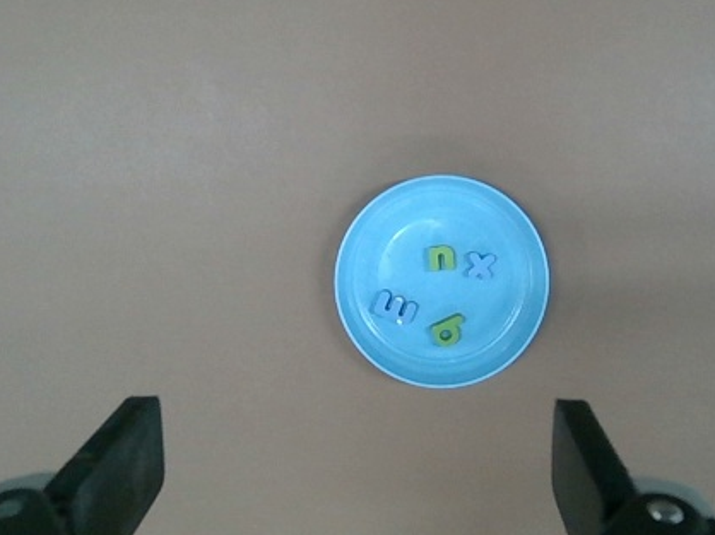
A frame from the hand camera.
Edge to edge, the blue plate @ (x=440, y=264) spans 19.8 cm.
